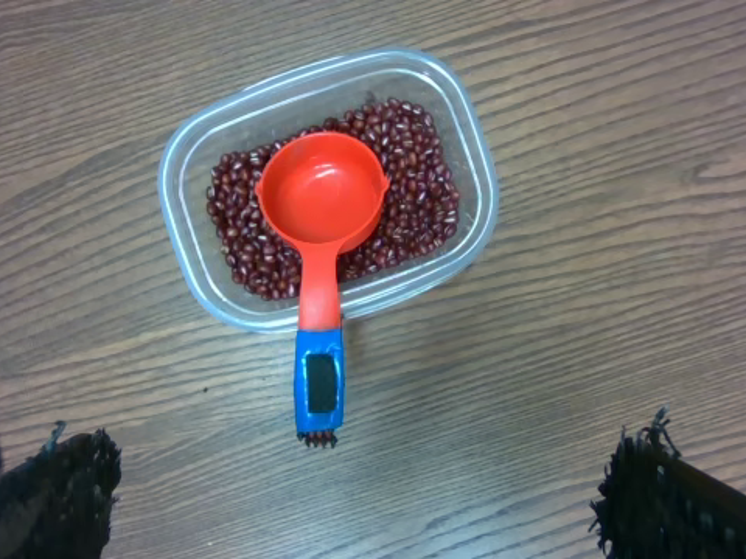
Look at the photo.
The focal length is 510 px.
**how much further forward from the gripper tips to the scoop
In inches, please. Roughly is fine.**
8

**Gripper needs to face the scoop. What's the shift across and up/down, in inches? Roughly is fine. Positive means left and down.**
1, 0

